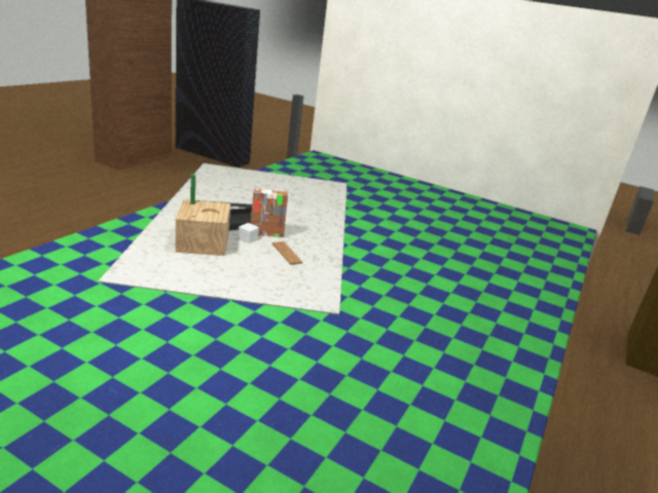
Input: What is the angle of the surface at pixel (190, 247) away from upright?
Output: 0°
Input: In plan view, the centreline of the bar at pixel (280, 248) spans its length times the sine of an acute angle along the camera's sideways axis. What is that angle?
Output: 32°
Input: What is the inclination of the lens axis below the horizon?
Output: 25°
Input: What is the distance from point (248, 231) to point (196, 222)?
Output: 0.11 meters
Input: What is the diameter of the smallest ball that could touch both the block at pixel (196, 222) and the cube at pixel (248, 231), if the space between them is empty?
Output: 0.02 meters
